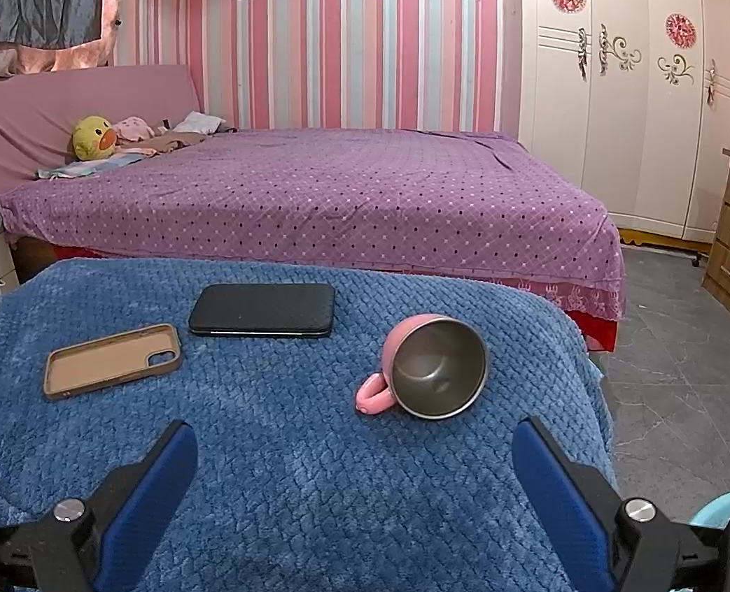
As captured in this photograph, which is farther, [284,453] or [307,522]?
[284,453]

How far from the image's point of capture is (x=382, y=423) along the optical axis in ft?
1.049

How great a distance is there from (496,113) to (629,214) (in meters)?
1.088

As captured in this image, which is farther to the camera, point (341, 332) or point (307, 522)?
point (341, 332)

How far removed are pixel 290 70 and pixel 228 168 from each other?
172.9cm

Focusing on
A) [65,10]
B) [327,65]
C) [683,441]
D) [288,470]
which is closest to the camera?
[288,470]

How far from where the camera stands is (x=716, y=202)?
1.989 metres

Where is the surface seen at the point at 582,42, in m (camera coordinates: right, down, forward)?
(1.178, -1.362, 1.807)

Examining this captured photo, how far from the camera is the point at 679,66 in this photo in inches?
67.77

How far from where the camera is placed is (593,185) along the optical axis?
2149 millimetres

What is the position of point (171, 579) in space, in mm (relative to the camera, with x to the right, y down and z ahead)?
(-111, 165, 192)

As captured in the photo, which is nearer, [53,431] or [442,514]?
[442,514]

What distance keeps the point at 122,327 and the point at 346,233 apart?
27.01 inches

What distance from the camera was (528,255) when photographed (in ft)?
3.263

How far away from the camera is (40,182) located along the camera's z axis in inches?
51.84

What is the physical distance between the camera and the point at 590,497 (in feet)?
0.241

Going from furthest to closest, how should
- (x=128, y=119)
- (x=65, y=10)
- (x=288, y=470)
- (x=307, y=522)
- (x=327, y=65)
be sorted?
(x=327, y=65) > (x=128, y=119) > (x=65, y=10) > (x=288, y=470) > (x=307, y=522)

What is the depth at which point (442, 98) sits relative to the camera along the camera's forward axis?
2619 mm

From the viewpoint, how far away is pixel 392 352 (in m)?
0.308

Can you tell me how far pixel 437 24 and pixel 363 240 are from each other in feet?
7.134

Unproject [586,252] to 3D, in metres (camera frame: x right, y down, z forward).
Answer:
(0.545, -0.108, 0.961)

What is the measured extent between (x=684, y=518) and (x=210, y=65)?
3.480 metres

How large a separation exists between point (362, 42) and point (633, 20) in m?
1.734
